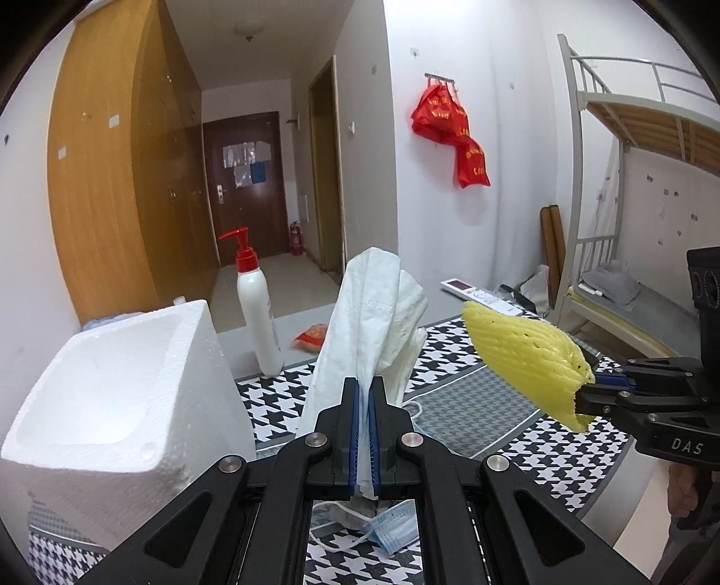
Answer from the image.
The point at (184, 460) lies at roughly 0.09 m from the camera.
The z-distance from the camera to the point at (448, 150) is 1.28 m.
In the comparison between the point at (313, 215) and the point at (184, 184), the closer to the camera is the point at (184, 184).
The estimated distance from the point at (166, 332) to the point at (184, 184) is 2.43 m.
